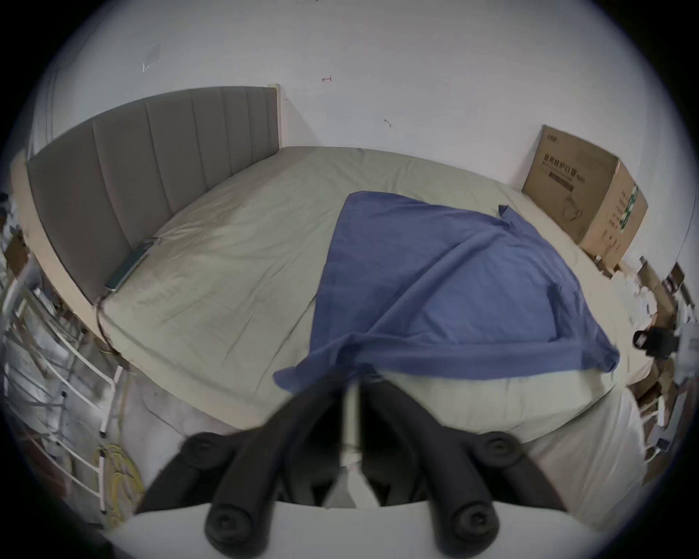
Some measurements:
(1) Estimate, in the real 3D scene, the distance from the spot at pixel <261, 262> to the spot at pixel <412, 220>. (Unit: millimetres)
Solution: 306 millimetres.
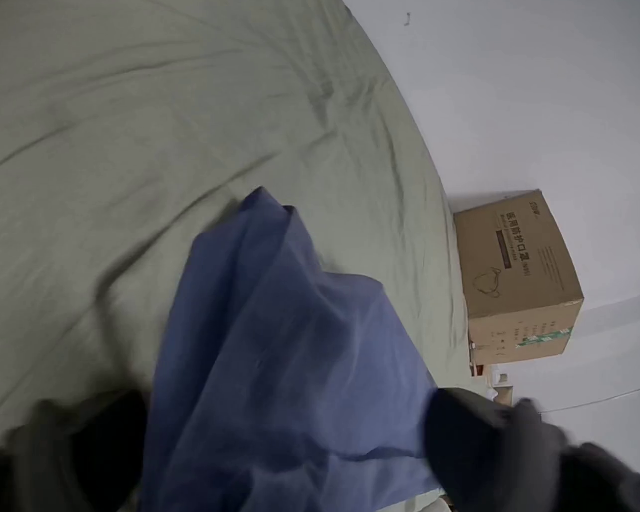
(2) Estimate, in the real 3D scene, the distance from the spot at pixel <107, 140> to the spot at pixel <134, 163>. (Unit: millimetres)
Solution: 13 millimetres.
